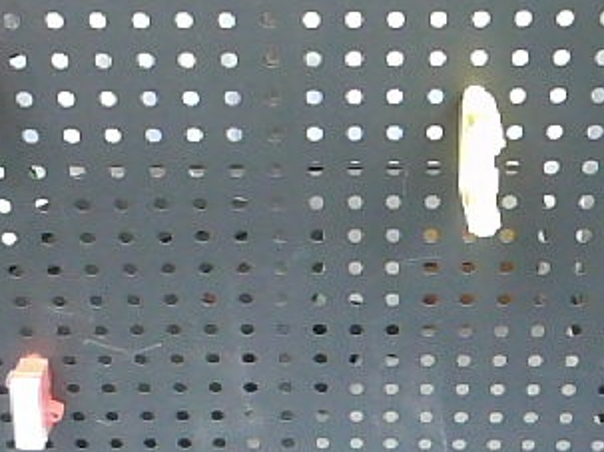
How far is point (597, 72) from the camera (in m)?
0.373
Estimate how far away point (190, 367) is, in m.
0.437
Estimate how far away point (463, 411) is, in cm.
44.5
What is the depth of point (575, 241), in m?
0.407
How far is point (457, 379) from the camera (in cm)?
43.7
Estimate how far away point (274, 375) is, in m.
0.437
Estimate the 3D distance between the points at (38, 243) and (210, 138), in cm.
8.8
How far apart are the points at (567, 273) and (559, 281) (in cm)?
0.5
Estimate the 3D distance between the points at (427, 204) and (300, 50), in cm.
8.4
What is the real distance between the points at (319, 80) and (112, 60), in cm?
7.8
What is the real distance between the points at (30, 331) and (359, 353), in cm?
14.4
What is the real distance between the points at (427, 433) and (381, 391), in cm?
3.2
